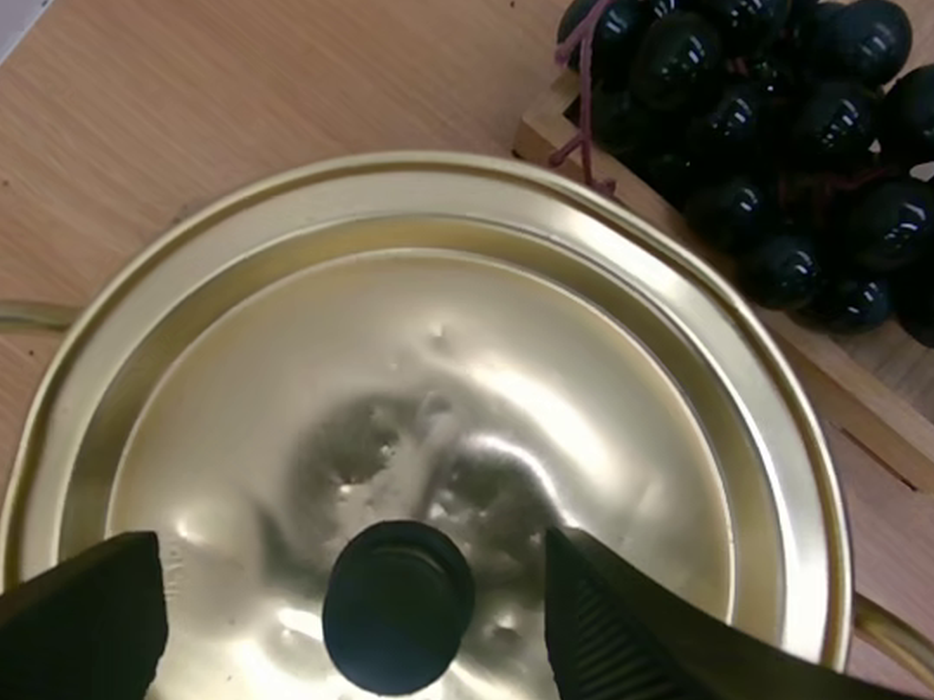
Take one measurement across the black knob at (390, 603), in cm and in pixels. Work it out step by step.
Real size ≈ 2.4 cm
Edge pixels: (329, 577), (462, 635)
Size in the image = √((462 - 329)² + (635 - 577)²) = 145 px
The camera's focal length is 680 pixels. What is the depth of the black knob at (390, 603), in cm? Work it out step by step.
Distance from the camera = focal length · real size / size in the image = 680 · 2.4 / 145 = 11.3 cm
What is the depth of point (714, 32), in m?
0.151
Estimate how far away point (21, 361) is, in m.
0.216
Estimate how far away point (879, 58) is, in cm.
15.4
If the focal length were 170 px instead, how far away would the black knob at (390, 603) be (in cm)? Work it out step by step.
Distance from the camera = focal length · real size / size in the image = 170 · 2.4 / 145 = 2.8 cm
